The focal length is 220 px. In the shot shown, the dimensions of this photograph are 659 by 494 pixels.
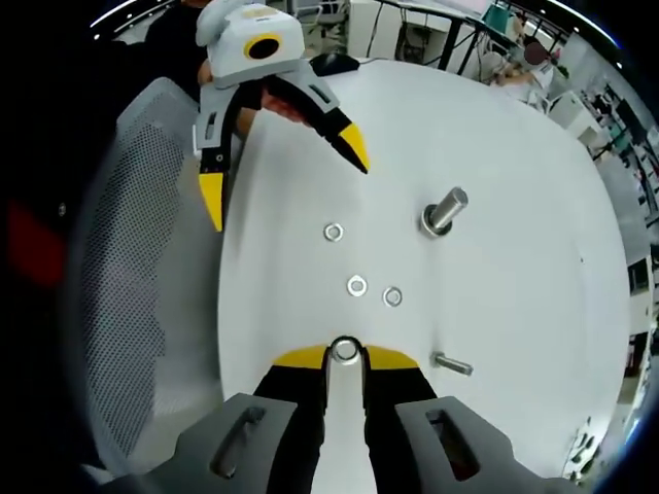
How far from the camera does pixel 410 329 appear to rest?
0.194 meters

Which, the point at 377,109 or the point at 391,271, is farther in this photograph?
the point at 377,109

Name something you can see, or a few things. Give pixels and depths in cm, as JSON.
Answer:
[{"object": "washer", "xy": [346, 351], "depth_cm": 12.7}, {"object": "large upright bolt", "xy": [444, 212], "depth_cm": 18.1}, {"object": "thin small bolt", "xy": [452, 363], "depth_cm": 15.1}]

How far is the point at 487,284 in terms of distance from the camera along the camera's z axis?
0.206 meters

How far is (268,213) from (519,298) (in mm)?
323

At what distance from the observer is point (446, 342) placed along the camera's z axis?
0.190m

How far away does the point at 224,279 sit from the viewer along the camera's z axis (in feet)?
0.682

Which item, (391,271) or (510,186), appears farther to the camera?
(510,186)

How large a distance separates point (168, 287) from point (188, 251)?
4.6cm

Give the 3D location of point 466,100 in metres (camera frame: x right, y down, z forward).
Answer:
(0.269, -0.314, 0.310)

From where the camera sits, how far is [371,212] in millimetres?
229

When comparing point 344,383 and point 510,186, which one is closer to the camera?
point 344,383

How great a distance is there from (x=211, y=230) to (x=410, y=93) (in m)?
0.390

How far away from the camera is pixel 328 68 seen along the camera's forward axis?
0.303 m

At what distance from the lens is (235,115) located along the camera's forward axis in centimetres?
15.5

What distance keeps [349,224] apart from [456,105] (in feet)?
1.109

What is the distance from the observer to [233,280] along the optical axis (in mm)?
208

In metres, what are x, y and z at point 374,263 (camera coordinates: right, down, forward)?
(0.037, 0.012, 0.213)
